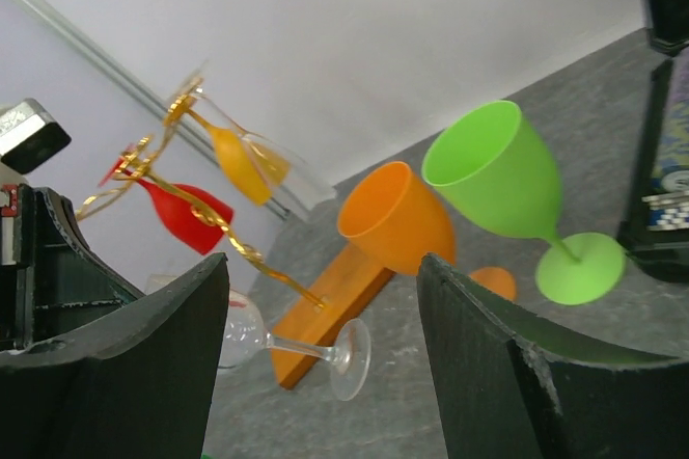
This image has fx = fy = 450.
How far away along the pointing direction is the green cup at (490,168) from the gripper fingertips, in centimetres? Looks like 12.6 cm.
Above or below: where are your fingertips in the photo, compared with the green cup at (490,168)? In the photo, the fingertips are below the green cup at (490,168).
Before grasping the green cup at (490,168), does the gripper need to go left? no
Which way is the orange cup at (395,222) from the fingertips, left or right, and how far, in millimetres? Estimate: 55 mm right.
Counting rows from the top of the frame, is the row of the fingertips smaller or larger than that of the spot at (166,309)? The row number is smaller for the fingertips.
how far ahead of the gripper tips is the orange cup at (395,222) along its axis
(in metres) About 0.134 m along the axis.
